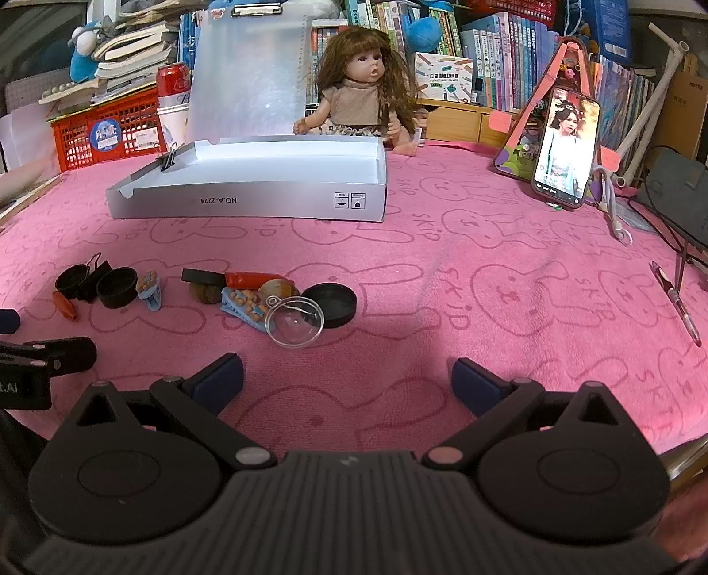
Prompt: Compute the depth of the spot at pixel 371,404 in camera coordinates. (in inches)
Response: about 5.7 in

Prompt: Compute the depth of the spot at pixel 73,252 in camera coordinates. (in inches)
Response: about 9.6 in

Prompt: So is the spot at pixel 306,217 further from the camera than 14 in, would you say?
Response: no

